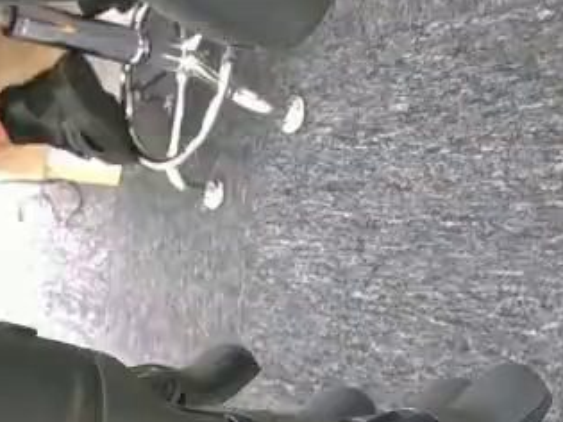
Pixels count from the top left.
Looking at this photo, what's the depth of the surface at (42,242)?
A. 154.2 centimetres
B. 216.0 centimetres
A
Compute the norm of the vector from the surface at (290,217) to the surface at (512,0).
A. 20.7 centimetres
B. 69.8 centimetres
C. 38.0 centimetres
C
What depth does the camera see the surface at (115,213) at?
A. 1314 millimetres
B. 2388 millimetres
A
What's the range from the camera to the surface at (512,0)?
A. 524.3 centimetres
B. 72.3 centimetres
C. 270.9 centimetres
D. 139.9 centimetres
B
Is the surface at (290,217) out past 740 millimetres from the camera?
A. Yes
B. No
A
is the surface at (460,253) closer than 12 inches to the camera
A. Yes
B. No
B
